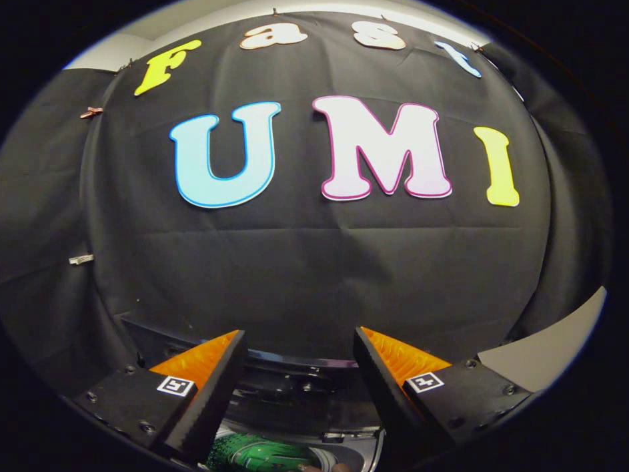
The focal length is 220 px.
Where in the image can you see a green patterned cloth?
(262, 454)

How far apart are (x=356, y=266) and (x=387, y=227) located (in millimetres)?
133

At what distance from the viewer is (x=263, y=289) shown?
1.765 feet

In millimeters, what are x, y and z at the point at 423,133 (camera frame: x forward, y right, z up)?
(470, 294, 313)

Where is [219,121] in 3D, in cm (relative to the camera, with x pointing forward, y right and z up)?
(46.8, -24.8, 35.5)

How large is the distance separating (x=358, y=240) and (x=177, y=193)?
49.5 cm

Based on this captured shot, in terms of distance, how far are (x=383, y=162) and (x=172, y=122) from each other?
615 mm

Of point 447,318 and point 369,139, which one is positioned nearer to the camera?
point 369,139

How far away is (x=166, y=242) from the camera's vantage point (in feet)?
1.70

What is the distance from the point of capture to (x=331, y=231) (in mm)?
514

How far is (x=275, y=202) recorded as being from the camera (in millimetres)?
505

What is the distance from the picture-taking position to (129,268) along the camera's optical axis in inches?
20.92

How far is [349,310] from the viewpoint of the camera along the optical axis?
542mm

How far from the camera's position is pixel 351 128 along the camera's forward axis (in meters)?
0.47

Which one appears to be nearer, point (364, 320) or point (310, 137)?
point (310, 137)

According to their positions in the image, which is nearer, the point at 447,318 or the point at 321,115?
the point at 321,115

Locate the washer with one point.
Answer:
(295, 394)

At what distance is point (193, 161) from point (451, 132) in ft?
2.37

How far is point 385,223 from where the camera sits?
1.669 feet
